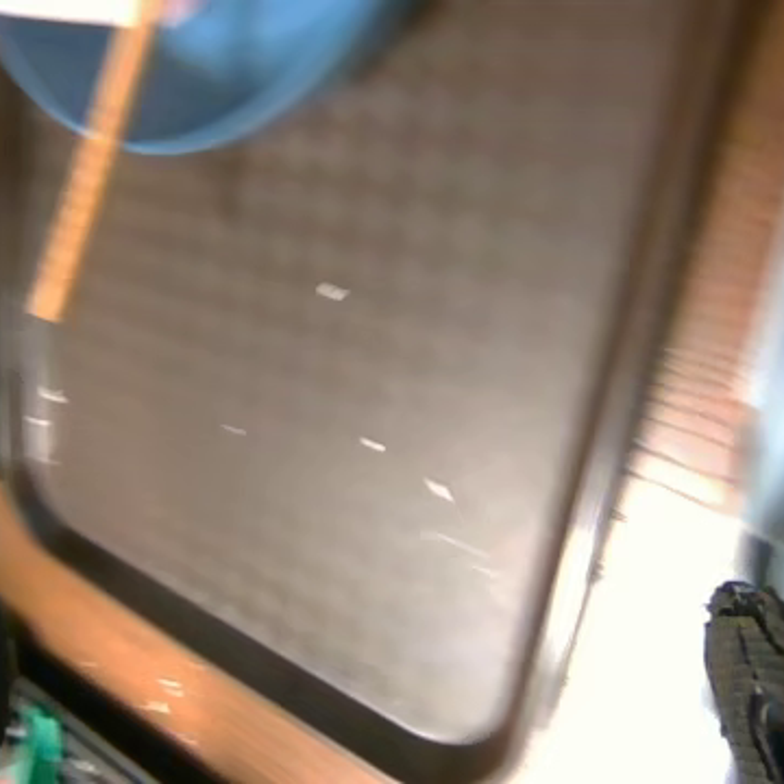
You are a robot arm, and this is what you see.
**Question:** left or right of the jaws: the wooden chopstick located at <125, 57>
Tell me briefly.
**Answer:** To reach the wooden chopstick located at <125, 57>, the hand has to go left.

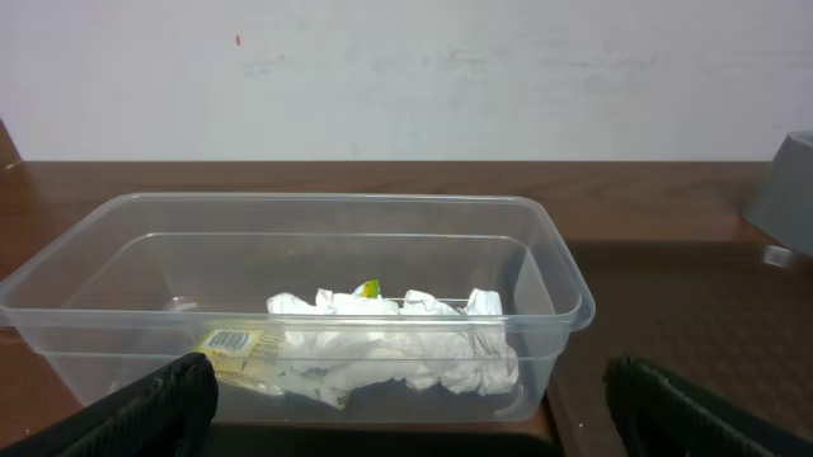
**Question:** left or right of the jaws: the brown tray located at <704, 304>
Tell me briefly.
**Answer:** To reach the brown tray located at <704, 304>, the hand has to go right.

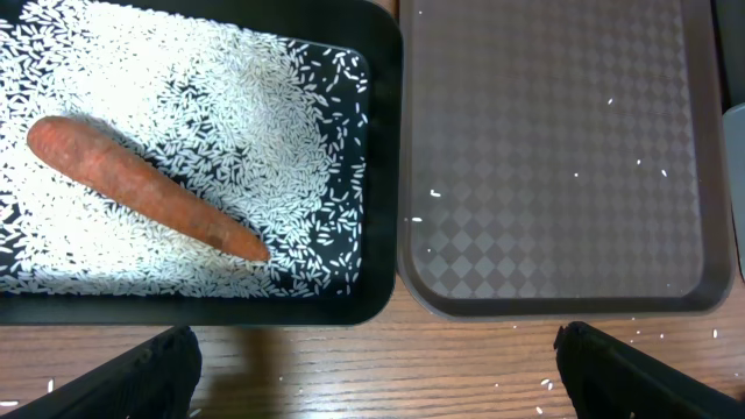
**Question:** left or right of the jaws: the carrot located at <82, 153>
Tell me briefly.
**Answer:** To reach the carrot located at <82, 153>, the hand has to go left.

